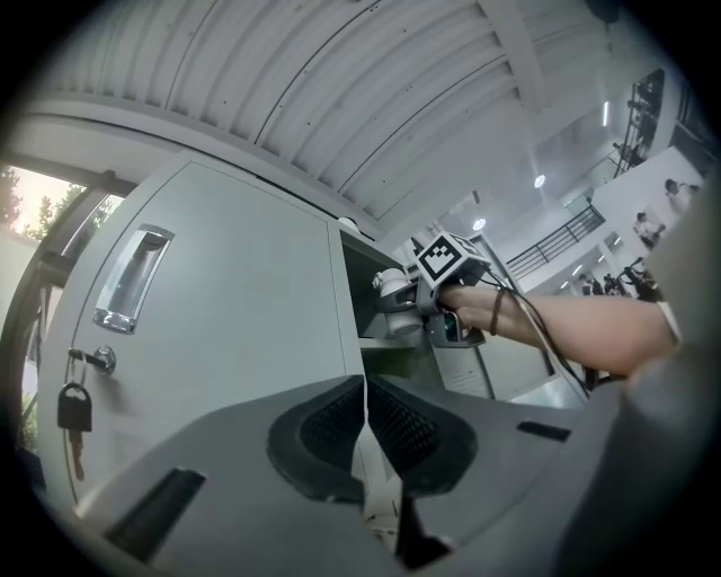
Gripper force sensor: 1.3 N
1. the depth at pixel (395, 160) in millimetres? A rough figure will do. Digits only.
1146
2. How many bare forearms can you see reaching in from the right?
There is one bare forearm reaching in.
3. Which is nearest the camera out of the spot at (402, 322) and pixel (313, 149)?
spot at (402, 322)
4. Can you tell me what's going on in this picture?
Seen through a fisheye lens, someone reaches toward an open cabinet with a device that carries a black-and-white marker cube, next to a white object. Gripper jaws fill the foreground, and a large hall with a ribbed ceiling, a railing and windows stretches out behind.
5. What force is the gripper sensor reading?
The gripper force sensor reads 1.3 N.
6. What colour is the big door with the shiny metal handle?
The door is a pale grey-white.
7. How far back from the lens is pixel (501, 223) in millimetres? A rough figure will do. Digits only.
4450
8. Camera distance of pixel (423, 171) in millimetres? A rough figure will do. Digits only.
1246
